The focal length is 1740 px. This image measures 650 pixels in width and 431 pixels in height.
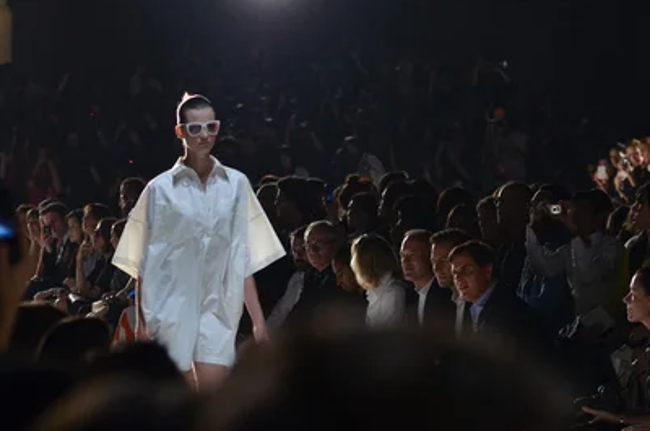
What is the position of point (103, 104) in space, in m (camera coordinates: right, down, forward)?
(-2.70, -1.35, 21.20)

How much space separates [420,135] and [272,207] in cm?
1034

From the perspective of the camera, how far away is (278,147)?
1750cm

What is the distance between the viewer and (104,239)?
11234mm

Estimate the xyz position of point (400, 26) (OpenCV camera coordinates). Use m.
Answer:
(1.10, -2.74, 25.25)

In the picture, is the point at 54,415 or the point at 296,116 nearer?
the point at 54,415

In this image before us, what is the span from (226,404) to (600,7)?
23.5m

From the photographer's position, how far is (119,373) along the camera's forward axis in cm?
163

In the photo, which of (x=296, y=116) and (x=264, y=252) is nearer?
(x=264, y=252)

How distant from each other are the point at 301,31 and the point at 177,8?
1.86m

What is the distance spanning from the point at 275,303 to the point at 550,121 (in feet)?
40.5

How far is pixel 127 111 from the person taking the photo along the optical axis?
21.0 meters

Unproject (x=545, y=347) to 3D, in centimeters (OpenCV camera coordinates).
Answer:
(85, 51, 664)

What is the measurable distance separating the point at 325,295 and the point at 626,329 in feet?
4.93

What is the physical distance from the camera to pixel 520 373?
48.1 inches

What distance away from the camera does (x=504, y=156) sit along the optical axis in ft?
62.4

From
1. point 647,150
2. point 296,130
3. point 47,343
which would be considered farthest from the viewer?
point 296,130

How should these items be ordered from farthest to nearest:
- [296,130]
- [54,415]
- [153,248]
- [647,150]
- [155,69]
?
1. [155,69]
2. [296,130]
3. [647,150]
4. [153,248]
5. [54,415]

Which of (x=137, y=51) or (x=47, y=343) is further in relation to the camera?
(x=137, y=51)

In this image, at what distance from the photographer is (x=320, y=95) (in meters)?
22.3

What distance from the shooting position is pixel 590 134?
21816 millimetres

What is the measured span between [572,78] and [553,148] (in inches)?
185

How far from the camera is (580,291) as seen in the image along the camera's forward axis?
7.83 meters
